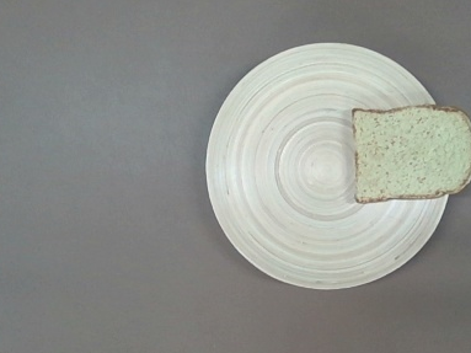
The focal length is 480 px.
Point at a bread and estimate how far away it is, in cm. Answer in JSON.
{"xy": [416, 153], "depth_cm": 56.6}
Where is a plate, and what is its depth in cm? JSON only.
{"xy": [279, 167], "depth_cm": 61.6}
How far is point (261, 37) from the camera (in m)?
0.610
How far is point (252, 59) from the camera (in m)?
0.615
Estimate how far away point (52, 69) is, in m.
0.622
